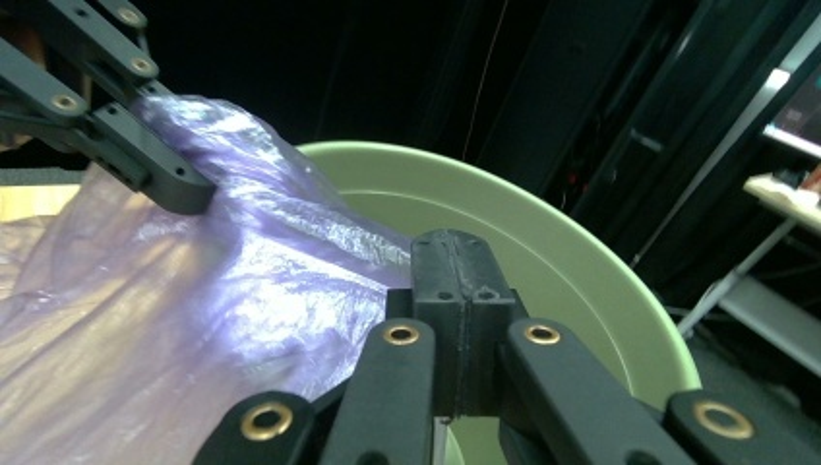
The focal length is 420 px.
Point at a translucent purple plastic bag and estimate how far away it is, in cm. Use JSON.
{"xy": [277, 268], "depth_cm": 14.7}
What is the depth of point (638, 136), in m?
1.408
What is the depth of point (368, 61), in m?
1.357
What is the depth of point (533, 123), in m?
1.480
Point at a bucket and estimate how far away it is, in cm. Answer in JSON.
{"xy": [417, 190], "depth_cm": 28.2}
